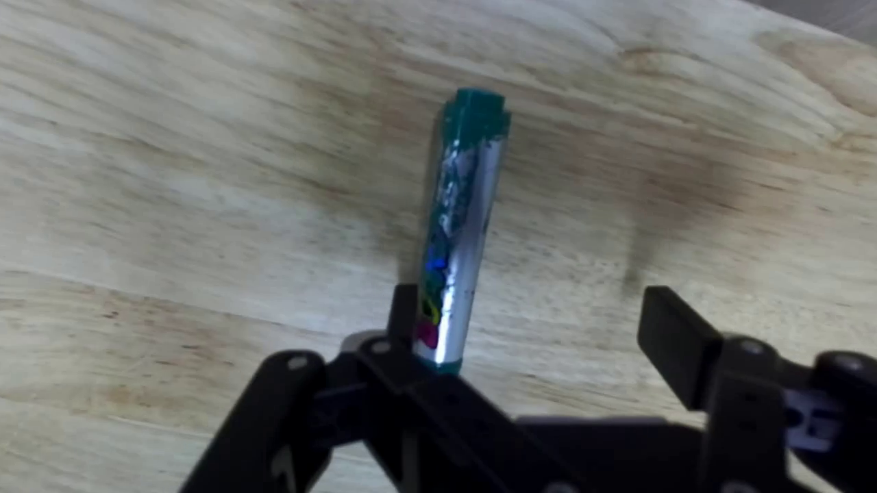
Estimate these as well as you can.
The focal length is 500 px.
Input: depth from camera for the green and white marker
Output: 14.2 cm.
